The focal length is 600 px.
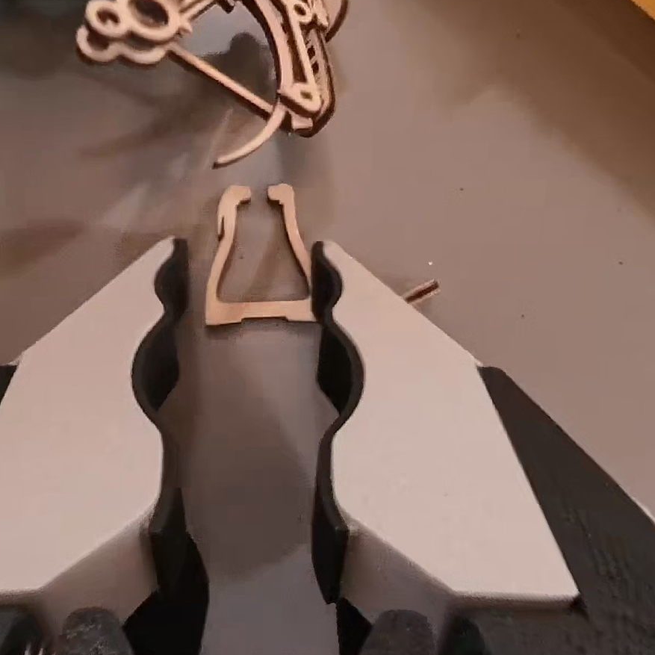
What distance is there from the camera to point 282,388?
14.9 cm

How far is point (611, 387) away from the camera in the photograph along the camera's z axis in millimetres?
162

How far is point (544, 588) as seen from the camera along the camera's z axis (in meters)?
0.069

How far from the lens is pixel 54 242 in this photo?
0.481 ft

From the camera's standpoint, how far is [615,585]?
0.230 ft

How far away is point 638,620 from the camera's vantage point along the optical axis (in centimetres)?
6.7
